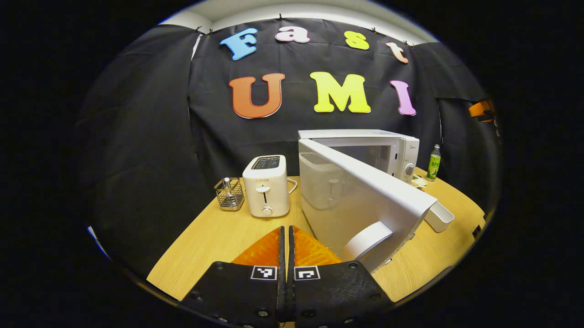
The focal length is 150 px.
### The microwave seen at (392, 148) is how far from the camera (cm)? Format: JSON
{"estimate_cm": 37.7}

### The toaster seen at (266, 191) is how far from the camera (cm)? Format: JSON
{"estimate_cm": 36.8}

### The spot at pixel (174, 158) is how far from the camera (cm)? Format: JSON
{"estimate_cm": 56.3}

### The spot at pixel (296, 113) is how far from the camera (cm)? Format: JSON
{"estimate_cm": 72.6}

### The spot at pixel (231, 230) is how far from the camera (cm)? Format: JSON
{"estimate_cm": 34.9}

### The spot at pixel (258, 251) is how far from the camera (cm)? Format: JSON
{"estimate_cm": 9.0}

